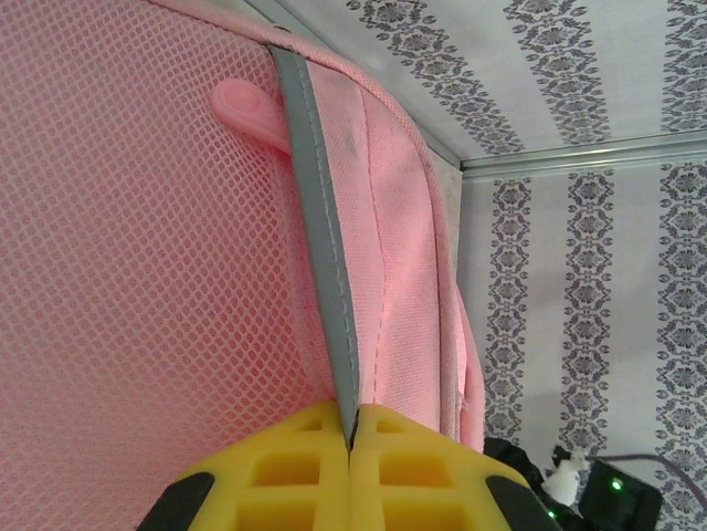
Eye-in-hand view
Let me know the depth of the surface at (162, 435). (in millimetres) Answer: about 103 millimetres
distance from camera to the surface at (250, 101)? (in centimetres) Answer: about 11.4 centimetres
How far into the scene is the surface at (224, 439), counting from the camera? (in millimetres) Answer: about 106 millimetres
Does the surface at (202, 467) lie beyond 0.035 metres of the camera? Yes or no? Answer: yes
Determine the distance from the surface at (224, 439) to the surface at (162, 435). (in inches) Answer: about 0.6 inches
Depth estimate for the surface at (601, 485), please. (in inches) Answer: about 18.6 inches
